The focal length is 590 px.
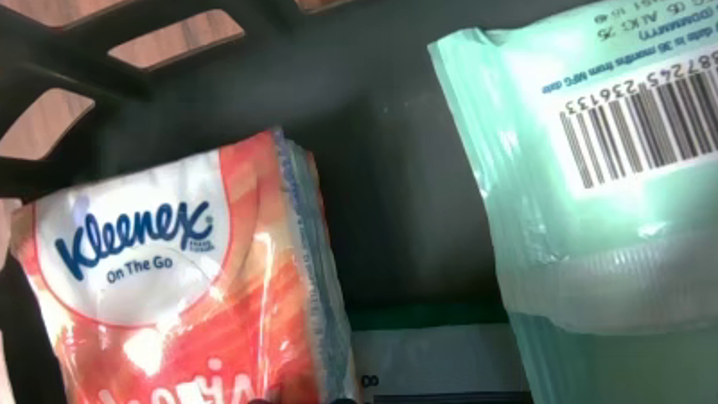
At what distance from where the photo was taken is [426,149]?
10.9 centimetres

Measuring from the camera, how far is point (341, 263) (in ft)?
0.364

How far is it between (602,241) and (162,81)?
7.8 cm

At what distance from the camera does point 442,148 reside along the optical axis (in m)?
0.109

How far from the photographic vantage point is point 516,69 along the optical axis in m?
0.099

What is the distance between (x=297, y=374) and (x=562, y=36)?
0.222 ft

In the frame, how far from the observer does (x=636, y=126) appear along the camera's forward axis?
0.091 metres

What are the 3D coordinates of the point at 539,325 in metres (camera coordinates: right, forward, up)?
(0.029, 0.096, -0.020)

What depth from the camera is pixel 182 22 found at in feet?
0.308

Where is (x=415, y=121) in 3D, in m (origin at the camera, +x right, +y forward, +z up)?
(0.010, 0.109, 0.015)

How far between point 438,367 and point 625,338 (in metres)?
0.031

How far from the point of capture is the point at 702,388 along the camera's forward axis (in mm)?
86

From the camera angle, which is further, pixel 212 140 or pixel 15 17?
pixel 212 140

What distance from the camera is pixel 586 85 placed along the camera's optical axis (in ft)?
0.310

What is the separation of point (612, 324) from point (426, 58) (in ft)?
0.175

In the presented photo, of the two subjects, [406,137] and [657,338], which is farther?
[406,137]

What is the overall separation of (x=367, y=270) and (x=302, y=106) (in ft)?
0.109

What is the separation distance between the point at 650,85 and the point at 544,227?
26 mm

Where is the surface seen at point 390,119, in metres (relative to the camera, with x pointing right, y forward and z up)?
(0.005, 0.110, 0.015)

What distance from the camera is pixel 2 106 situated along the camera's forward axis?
0.280 ft

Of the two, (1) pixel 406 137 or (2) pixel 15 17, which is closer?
(2) pixel 15 17
